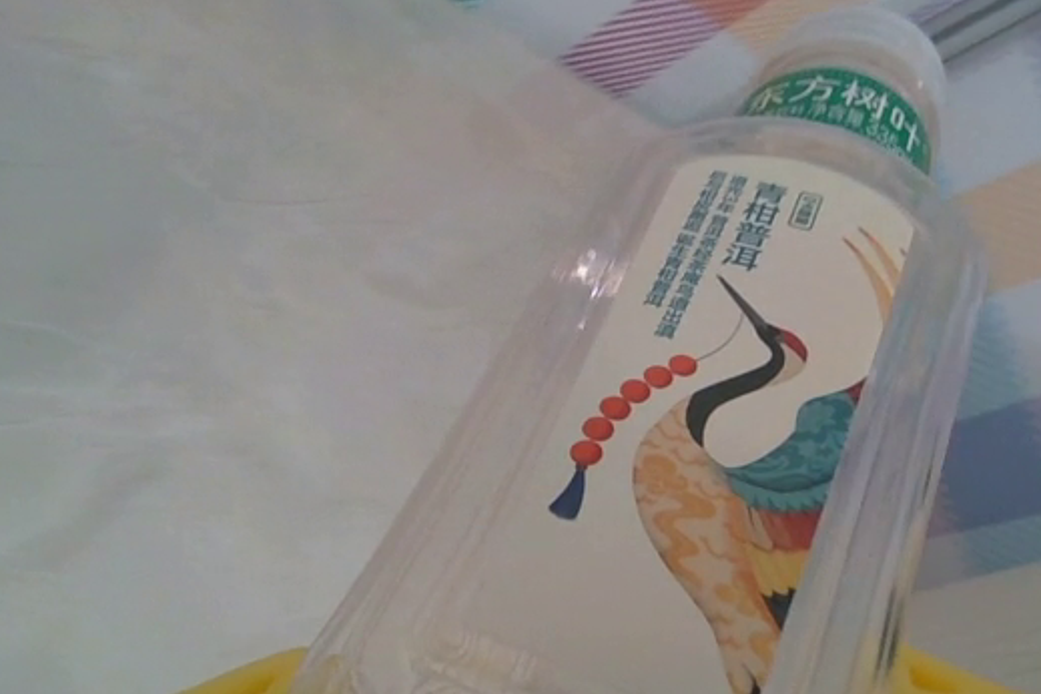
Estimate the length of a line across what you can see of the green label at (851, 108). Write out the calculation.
Physical size ≈ 2.9 cm
Edges: (766, 82), (925, 132)
Apparent size = √((925 − 766)² + (132 − 82)²) = 167 px
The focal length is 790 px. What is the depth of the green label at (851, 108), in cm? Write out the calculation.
Depth = focal length × physical size ÷ apparent size = 790 × 2.9 ÷ 167 = 13.7 cm
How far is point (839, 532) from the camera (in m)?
0.077
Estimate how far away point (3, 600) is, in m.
0.182
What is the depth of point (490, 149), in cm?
41.1
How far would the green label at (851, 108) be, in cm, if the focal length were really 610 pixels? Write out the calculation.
Depth = focal length × physical size ÷ apparent size = 610 × 2.9 ÷ 167 = 10.6 cm
